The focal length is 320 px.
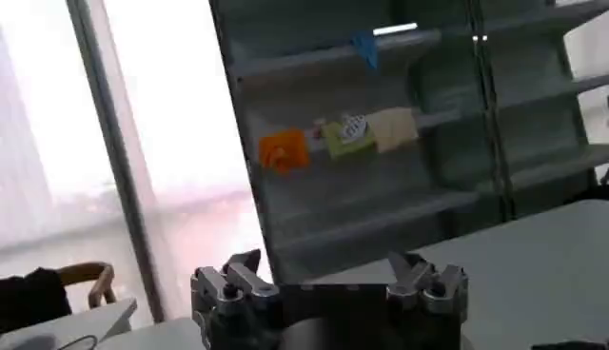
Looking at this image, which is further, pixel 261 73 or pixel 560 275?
pixel 261 73

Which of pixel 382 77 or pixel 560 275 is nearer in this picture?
pixel 560 275

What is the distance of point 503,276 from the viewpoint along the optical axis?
1.713ft

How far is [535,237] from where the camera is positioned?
0.645 metres

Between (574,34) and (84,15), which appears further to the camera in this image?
(574,34)

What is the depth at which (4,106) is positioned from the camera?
63.05 inches

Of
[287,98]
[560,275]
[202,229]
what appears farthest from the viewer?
[202,229]

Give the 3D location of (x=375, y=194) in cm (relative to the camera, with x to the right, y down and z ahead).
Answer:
(36.5, 8.2, 164.3)

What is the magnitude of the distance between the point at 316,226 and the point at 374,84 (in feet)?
2.700

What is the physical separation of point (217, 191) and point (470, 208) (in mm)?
1366

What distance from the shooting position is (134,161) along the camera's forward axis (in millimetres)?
1686

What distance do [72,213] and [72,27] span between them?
0.975 m

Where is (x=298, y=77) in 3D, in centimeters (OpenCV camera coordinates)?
(-3.2, -45.4, 140.6)

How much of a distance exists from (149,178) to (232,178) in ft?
1.461

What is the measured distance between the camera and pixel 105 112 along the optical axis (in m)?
1.650

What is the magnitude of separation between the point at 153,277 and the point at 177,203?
43.2cm

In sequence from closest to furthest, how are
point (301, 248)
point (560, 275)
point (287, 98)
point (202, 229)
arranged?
point (560, 275), point (301, 248), point (287, 98), point (202, 229)

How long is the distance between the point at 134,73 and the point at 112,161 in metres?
0.482

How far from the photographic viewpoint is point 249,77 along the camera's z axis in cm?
126.6

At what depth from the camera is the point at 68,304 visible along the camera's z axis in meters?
1.479

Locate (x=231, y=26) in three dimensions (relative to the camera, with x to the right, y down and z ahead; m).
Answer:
(-0.365, -0.755, 1.543)

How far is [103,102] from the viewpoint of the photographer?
5.412 ft

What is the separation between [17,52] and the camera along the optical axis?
159.8 cm
